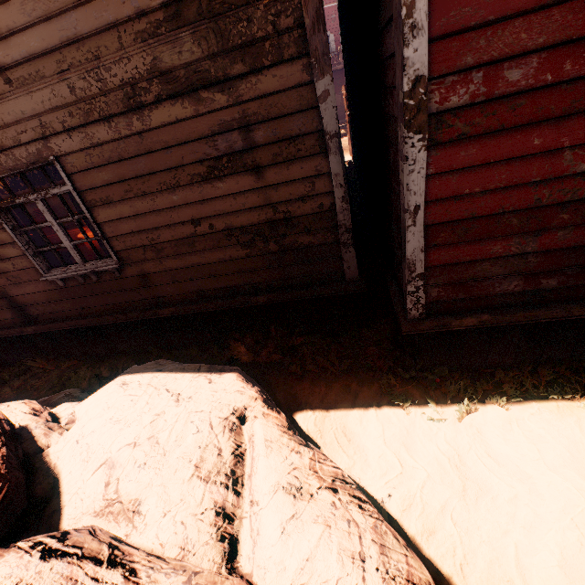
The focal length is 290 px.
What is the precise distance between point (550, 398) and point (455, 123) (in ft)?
9.77

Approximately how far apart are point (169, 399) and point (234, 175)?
2.61 m

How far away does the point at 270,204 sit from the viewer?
3.57 metres

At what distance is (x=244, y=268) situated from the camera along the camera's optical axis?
412cm

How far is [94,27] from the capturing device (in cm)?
279

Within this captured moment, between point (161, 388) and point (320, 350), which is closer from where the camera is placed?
point (161, 388)

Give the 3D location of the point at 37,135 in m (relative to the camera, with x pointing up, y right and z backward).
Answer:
(1.83, -2.99, -3.42)

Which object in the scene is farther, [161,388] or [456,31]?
[161,388]

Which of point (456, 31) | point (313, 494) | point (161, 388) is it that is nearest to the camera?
point (456, 31)

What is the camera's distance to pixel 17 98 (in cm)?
321

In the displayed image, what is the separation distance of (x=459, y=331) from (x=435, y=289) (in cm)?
77

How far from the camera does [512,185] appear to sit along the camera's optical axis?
2.31 meters

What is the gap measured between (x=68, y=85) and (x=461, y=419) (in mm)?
5491

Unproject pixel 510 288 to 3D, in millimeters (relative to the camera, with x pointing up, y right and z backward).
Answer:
(40, 2105, -2824)

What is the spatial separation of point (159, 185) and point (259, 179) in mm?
1254

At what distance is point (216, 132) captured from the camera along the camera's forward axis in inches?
125

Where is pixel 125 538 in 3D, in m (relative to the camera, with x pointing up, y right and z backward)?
(-1.75, -1.19, -2.08)

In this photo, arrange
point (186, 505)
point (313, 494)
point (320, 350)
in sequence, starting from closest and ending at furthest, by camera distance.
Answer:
point (186, 505), point (313, 494), point (320, 350)

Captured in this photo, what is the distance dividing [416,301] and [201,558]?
2.71 m

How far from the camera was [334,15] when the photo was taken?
23984 mm

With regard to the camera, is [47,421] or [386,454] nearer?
[386,454]

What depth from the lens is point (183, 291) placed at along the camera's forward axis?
14.7 ft

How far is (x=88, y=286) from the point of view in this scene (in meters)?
4.66
